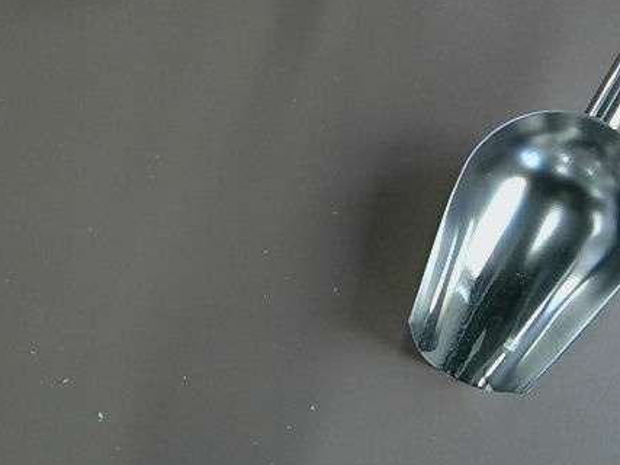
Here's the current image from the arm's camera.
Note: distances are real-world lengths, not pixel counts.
the point at (7, 406) ↔ the point at (352, 76) distance - 259 mm
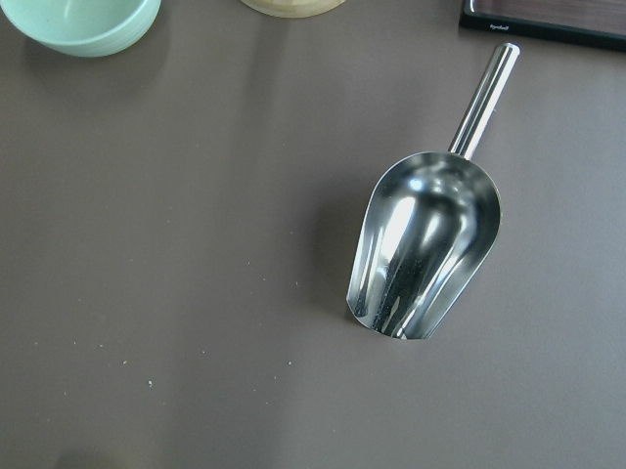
the point at (503, 429) ↔ the point at (10, 437) distance - 387 mm
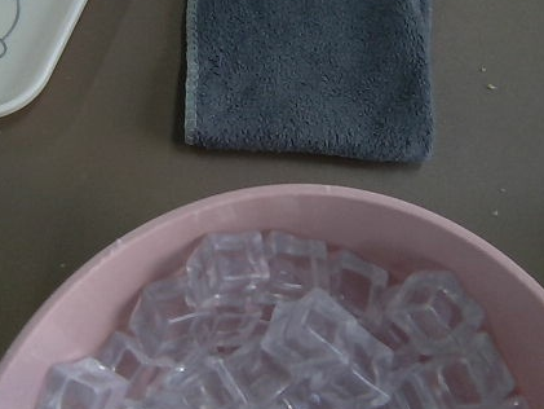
the point at (180, 97) ↔ the point at (190, 51) distance - 24 mm
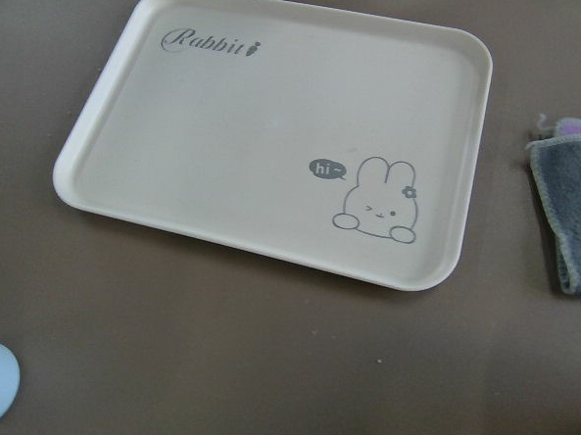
the point at (473, 374) ↔ the point at (491, 77) distance - 220 mm
